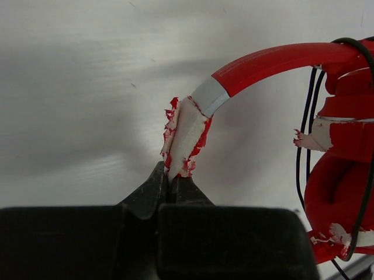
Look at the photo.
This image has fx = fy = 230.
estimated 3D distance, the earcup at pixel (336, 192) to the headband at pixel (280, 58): 0.095 m
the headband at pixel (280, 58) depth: 0.105 m
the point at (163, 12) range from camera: 0.183 m
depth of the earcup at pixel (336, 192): 0.143 m
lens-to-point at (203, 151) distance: 0.236 m
